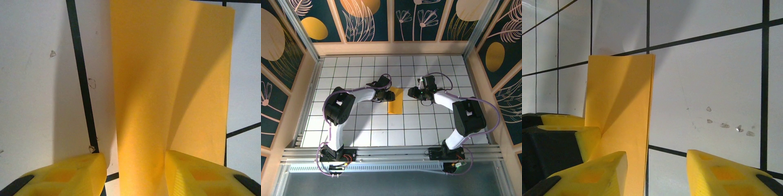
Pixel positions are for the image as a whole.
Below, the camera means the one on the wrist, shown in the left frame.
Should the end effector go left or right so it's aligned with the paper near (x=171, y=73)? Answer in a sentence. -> Measured against the claw, the paper near (x=171, y=73) lies right.
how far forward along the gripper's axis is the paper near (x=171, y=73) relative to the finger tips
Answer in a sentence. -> Counting only the direction the gripper points, the paper near (x=171, y=73) is ahead of the jaw tips by 28 mm.
